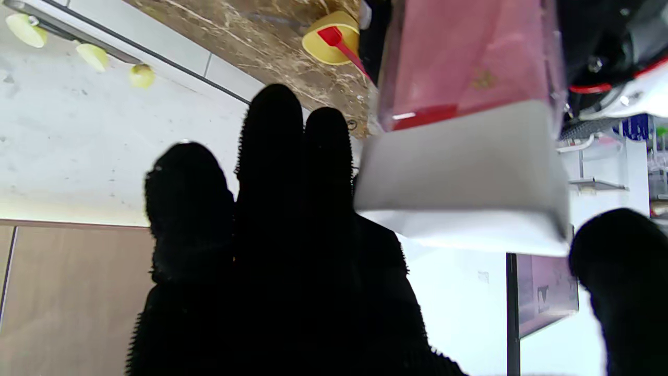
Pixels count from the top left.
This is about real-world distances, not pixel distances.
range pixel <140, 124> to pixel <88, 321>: 14 in
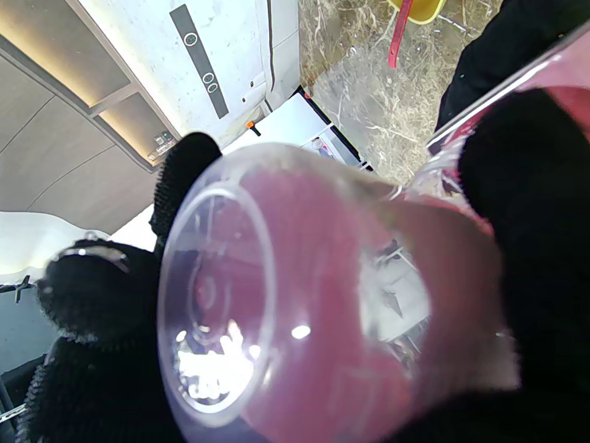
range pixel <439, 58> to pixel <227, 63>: 20 in
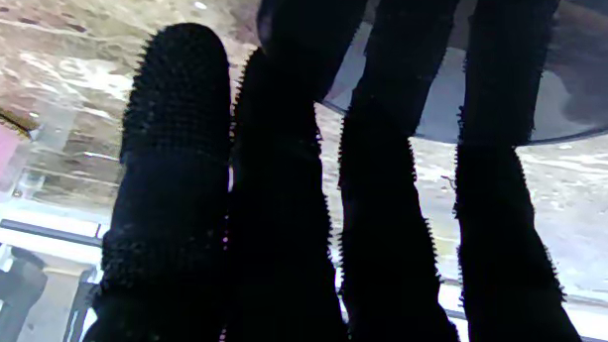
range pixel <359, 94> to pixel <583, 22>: 2 in
